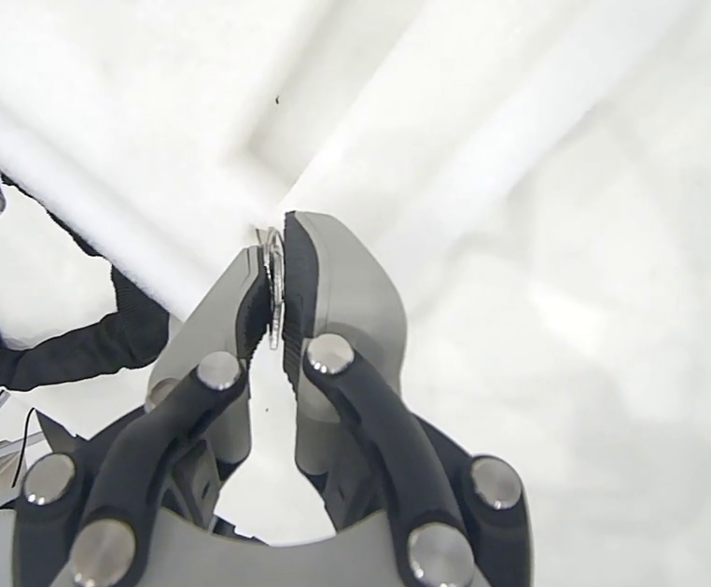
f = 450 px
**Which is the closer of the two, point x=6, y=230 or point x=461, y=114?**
Going with point x=461, y=114.

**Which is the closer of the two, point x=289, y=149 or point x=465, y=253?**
Going with point x=289, y=149.

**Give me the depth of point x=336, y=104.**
Close to 126 mm.

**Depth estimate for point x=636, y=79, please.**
134 mm from the camera.

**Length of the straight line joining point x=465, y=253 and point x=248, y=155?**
roughly 88 mm

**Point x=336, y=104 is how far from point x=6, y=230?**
Looks like 222 mm.

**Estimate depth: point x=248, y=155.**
Point x=248, y=155 sits about 138 mm away.

